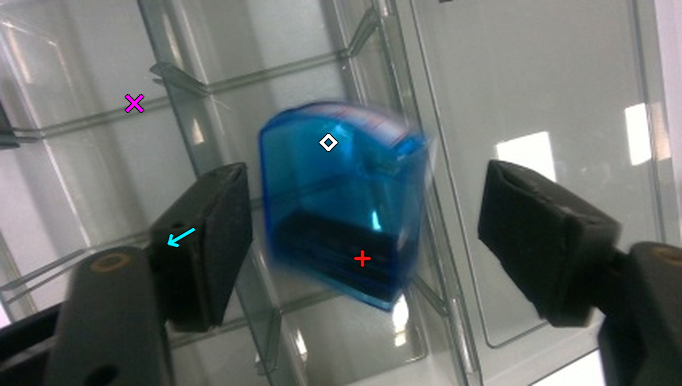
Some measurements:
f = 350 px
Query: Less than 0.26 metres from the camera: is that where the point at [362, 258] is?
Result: yes
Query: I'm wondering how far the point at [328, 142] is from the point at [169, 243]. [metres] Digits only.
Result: 0.064
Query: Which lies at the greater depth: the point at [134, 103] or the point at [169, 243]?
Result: point at [134, 103]
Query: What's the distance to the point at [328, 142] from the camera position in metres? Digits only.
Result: 0.118
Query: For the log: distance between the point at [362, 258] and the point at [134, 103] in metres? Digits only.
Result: 0.106
